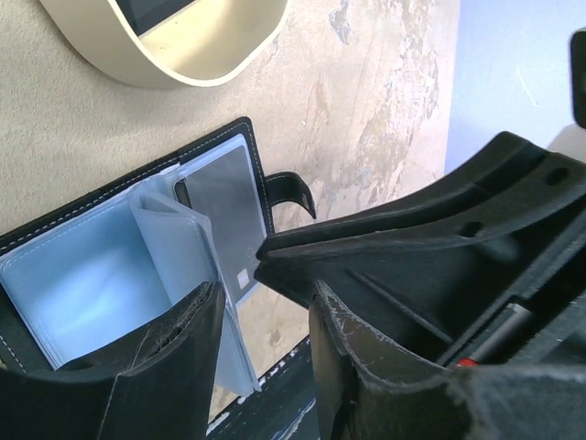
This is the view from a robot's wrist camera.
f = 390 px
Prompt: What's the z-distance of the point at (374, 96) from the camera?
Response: 14.5 in

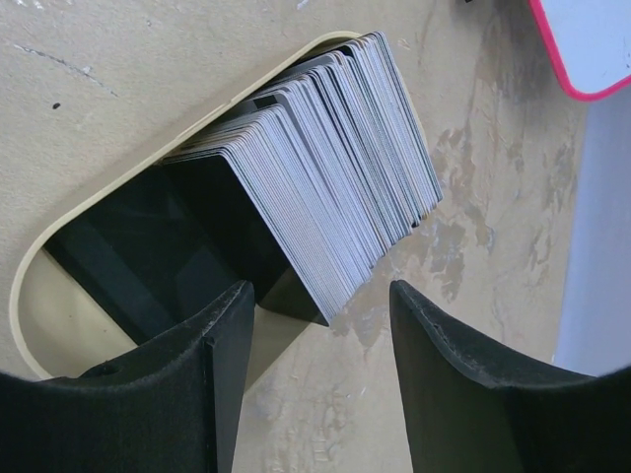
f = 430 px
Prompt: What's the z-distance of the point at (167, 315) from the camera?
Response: 7.6 in

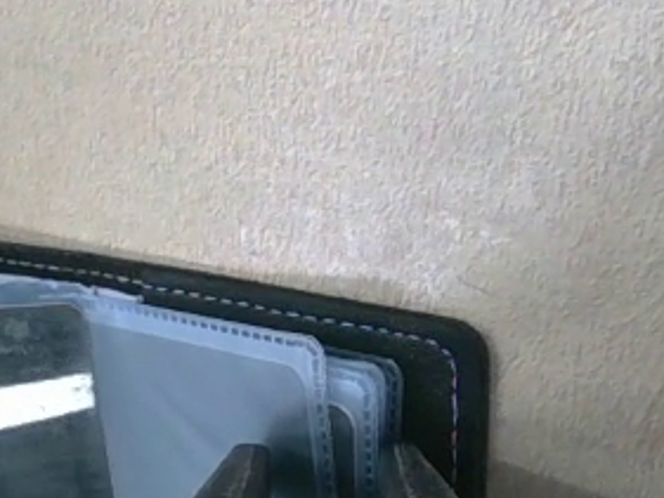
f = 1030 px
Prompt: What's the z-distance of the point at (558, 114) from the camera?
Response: 4.9 in

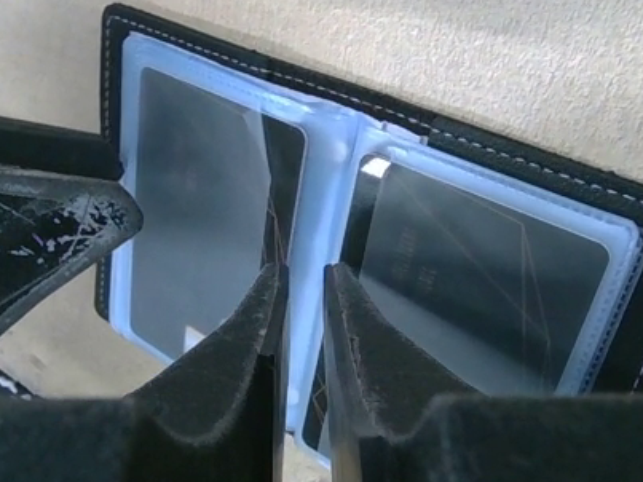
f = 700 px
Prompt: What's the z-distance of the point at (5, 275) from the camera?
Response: 5.9 in

